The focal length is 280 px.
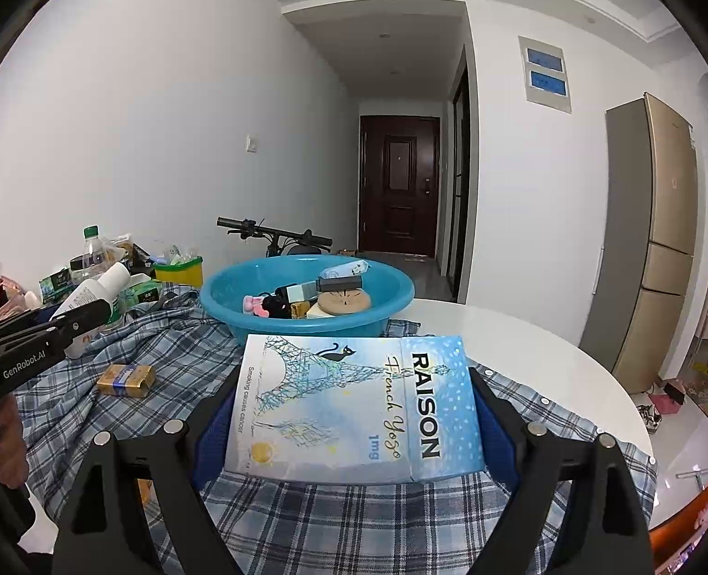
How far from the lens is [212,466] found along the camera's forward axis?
6.6 centimetres

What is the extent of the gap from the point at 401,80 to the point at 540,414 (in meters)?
3.73

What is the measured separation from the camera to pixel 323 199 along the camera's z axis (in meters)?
2.67

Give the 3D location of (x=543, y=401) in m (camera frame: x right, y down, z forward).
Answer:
(0.253, 0.150, 0.290)

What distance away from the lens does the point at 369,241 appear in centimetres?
442.3

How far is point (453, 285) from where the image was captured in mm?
2823

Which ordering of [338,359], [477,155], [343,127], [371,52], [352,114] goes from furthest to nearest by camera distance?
1. [352,114]
2. [343,127]
3. [371,52]
4. [477,155]
5. [338,359]

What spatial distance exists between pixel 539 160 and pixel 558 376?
1.48 meters

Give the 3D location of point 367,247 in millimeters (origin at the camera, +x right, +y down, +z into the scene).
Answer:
(222, -637, 4458)

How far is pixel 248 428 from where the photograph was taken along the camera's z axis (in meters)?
0.08

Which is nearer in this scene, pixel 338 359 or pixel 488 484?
pixel 338 359

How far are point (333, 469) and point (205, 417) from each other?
0.04m

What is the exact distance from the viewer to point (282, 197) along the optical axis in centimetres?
184.2

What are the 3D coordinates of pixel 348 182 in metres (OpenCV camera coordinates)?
(-0.068, -1.393, 3.543)

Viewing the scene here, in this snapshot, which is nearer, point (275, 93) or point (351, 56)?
point (275, 93)

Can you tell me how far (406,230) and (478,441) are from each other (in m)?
4.32

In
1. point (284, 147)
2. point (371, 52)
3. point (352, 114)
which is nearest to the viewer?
point (284, 147)

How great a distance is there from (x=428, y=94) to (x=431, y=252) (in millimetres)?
2406

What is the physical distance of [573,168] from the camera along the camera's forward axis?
1.19 meters

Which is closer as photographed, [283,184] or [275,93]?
[275,93]

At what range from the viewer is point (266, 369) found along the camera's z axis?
0.10 meters

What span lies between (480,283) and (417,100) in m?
3.34

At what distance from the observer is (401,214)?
13.666 ft
